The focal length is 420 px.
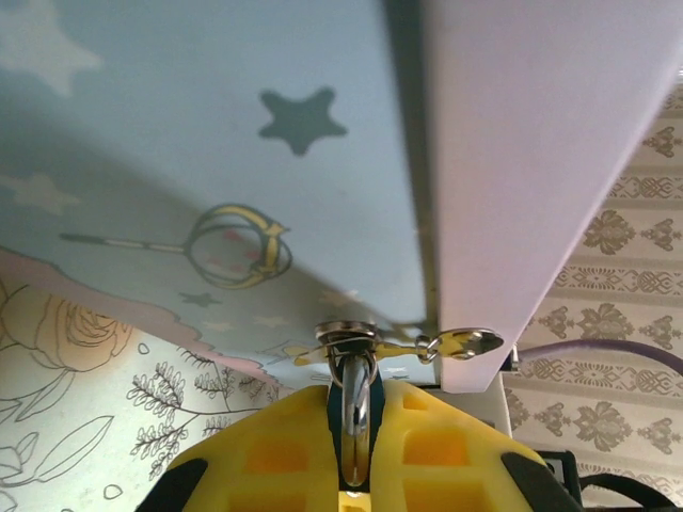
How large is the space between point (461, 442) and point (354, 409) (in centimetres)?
1.9

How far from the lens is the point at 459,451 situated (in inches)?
2.73

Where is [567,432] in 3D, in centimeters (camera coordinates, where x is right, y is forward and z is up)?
(32.1, 59.5, -25.4)

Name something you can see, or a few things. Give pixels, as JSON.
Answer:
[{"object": "pale-blue star-printed rectangular tin", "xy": [215, 140]}]

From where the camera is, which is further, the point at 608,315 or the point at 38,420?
the point at 608,315

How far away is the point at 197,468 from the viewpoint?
0.200 feet

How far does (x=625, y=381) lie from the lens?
58.6 cm

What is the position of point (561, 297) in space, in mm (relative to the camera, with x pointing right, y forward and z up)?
(326, 622, -61)

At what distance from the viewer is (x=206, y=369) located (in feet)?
0.48

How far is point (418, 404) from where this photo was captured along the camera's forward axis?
8.1 centimetres

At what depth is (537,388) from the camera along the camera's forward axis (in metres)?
0.61

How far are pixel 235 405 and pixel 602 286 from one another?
0.61m

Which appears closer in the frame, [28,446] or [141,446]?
[28,446]

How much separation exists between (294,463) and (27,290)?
0.211ft

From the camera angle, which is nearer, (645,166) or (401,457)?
(401,457)

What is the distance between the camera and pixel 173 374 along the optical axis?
0.13 metres

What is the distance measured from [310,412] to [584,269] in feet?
2.14

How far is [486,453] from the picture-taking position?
0.208ft
